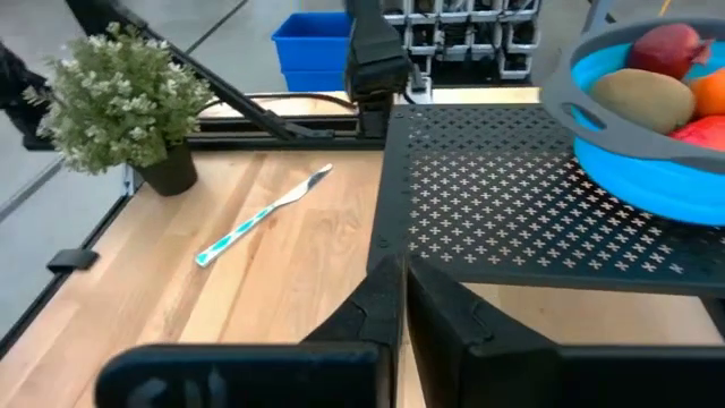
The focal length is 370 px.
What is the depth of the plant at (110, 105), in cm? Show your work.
Actual size ≈ 17.3 cm
Edges: (60, 152), (168, 52)
Apparent size = √((168 − 60)² + (152 − 52)²) = 147 px
Distance = focal length × actual size ÷ apparent size = 370 × 17.3 ÷ 147 = 43.5 cm
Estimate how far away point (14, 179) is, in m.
2.062
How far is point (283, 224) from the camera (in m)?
0.478
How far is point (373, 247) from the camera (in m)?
0.265
